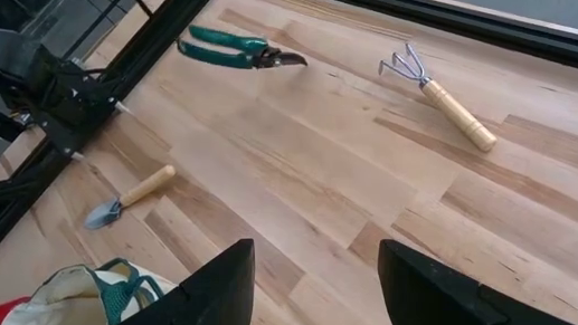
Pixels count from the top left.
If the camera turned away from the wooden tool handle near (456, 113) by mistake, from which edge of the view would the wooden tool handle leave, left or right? right
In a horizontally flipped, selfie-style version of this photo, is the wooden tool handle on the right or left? left
